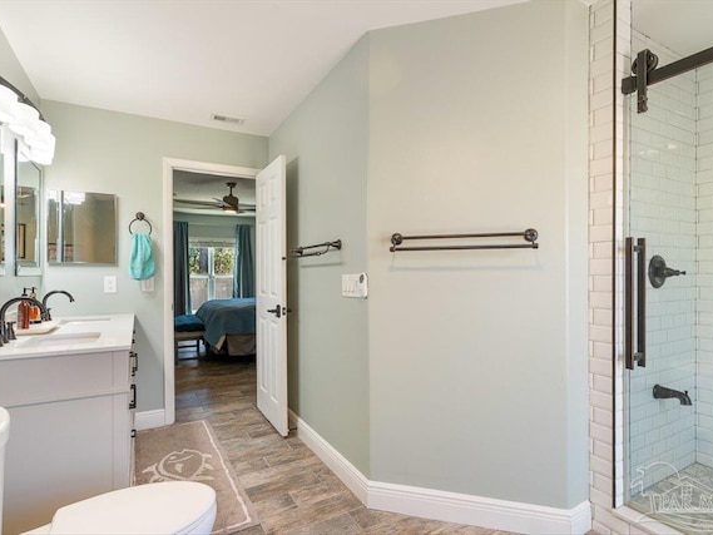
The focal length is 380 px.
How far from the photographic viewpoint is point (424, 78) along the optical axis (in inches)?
73.9

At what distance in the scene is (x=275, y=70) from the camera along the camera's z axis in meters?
2.34

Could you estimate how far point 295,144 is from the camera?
9.35 feet

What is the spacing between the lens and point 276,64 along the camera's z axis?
2274mm

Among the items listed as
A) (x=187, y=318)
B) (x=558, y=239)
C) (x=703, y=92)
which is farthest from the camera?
(x=187, y=318)

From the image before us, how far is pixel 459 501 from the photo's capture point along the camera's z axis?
1.82 m

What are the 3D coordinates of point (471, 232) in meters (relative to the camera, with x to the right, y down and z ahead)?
(0.54, -0.17, 1.80)

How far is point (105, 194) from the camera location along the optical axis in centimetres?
279

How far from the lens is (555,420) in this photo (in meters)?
1.72

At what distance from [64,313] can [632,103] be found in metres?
3.64

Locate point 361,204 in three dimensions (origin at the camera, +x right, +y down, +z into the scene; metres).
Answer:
(0.03, -0.33, 2.01)

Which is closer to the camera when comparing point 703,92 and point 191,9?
point 191,9

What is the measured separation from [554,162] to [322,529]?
201 cm

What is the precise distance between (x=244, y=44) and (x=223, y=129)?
1272mm

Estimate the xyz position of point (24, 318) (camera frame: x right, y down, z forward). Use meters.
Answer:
(-1.79, 0.28, 2.00)

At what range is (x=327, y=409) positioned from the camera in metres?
2.40

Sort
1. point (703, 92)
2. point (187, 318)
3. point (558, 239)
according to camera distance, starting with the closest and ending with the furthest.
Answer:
point (558, 239) → point (703, 92) → point (187, 318)

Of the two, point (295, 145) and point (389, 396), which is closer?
point (389, 396)

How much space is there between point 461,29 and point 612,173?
38.5 inches

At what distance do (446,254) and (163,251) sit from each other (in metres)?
2.26

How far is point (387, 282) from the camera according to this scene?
1.92 meters

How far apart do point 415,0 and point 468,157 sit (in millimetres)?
753

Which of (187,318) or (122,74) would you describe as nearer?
(122,74)
